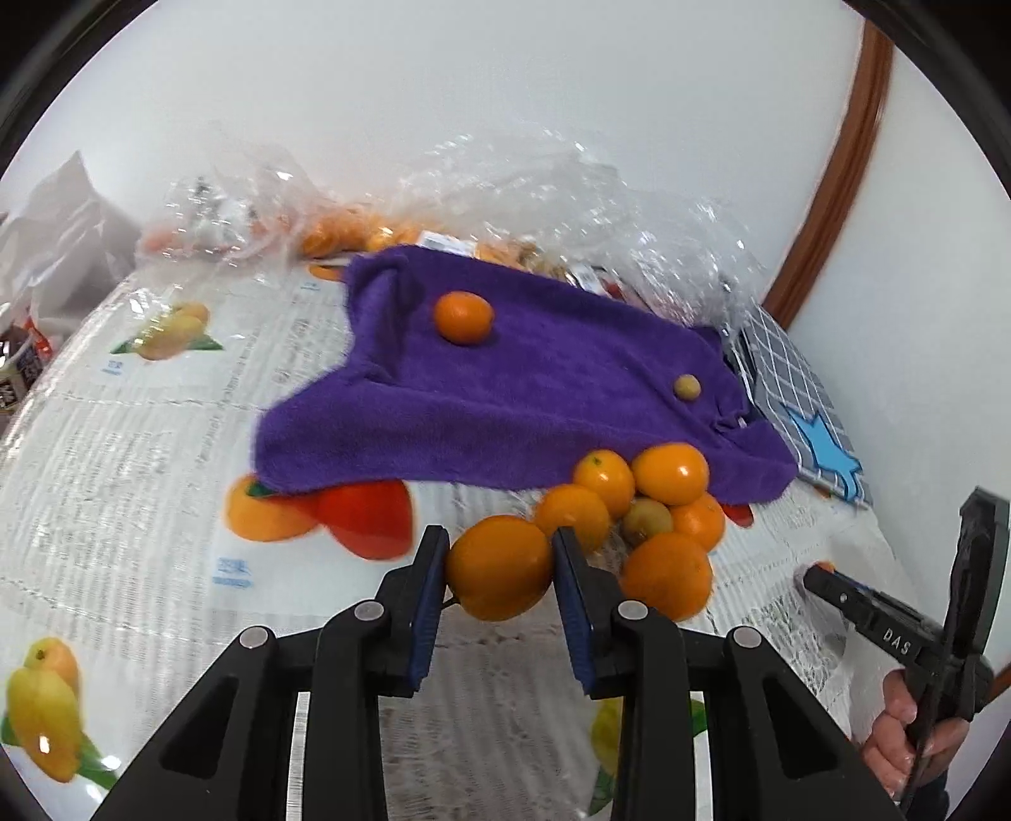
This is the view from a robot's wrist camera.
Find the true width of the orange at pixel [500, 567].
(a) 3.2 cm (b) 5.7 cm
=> (a) 3.2 cm
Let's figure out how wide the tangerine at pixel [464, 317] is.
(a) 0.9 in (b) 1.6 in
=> (b) 1.6 in
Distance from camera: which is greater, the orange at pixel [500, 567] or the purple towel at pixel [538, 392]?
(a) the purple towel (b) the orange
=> (a) the purple towel
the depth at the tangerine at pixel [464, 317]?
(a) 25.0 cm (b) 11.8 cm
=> (a) 25.0 cm
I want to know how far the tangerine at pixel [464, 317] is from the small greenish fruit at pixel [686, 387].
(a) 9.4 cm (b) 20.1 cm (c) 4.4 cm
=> (b) 20.1 cm
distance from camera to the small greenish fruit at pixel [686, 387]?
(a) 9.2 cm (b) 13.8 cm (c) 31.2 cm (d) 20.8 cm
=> (c) 31.2 cm
